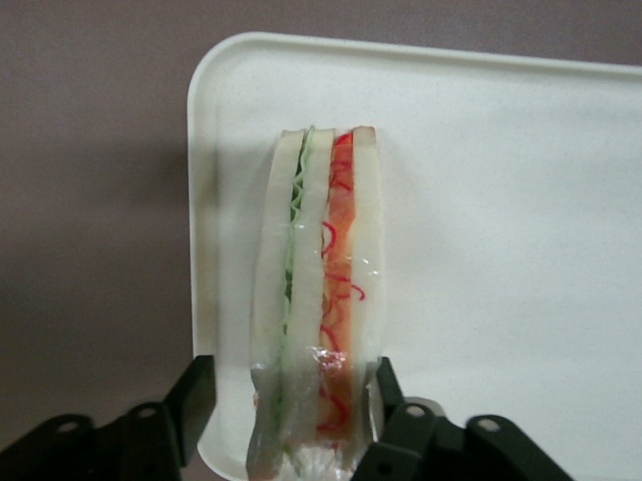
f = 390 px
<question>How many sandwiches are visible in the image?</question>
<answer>One sandwich</answer>
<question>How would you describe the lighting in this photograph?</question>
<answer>The lighting is rather dim and soft, with faint shadows.</answer>
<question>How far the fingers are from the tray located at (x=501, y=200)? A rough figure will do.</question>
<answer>roughly 14 centimeters</answer>
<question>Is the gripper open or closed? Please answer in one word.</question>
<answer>Open</answer>
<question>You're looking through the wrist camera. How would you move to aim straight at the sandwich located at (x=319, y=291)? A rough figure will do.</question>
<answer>right: 1 centimeter; up: 4 centimeters</answer>
